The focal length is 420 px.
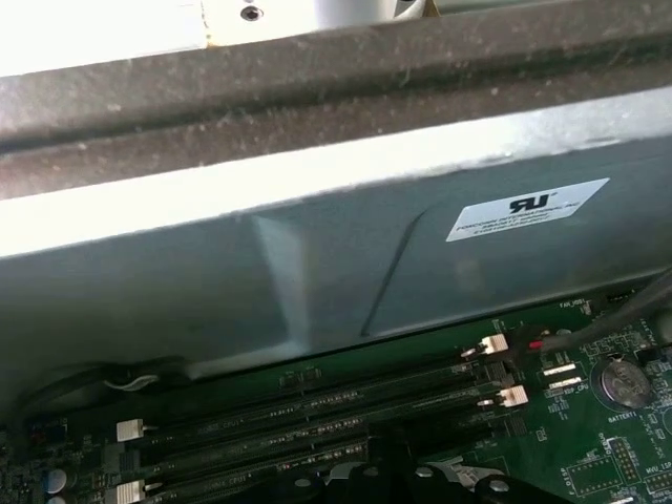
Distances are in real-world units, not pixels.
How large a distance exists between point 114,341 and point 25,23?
0.876ft

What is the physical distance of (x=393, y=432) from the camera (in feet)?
0.542

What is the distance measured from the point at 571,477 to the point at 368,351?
94 mm

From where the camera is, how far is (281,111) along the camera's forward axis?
40 millimetres

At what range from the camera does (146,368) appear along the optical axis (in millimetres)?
150

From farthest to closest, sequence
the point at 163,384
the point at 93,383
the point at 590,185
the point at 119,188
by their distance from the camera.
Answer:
1. the point at 163,384
2. the point at 93,383
3. the point at 590,185
4. the point at 119,188

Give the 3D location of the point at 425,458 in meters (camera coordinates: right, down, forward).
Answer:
(0.035, 0.078, 0.160)

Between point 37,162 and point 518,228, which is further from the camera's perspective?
point 518,228

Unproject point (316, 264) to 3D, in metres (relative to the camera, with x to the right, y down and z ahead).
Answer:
(-0.004, 0.002, 0.088)

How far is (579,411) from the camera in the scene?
0.174 metres

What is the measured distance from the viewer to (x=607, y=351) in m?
0.184

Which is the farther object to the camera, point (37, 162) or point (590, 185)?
point (590, 185)

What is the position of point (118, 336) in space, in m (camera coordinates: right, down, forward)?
(-0.058, 0.021, 0.111)

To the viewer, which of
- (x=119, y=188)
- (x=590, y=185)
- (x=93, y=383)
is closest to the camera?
(x=119, y=188)

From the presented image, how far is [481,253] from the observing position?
0.344ft

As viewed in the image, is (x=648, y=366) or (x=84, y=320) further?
(x=648, y=366)

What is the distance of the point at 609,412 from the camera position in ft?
0.573

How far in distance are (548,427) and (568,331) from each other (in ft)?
0.140

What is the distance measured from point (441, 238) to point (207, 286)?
52 mm

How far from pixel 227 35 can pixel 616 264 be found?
23.7 centimetres

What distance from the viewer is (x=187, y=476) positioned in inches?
6.19

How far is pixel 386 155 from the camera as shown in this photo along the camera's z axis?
0.040m
